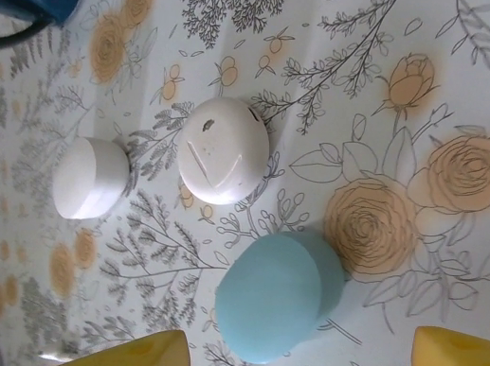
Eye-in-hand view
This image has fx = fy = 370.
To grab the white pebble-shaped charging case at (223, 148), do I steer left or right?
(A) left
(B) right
A
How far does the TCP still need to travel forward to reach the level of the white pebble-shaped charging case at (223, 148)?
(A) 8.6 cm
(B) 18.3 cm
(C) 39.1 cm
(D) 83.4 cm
A
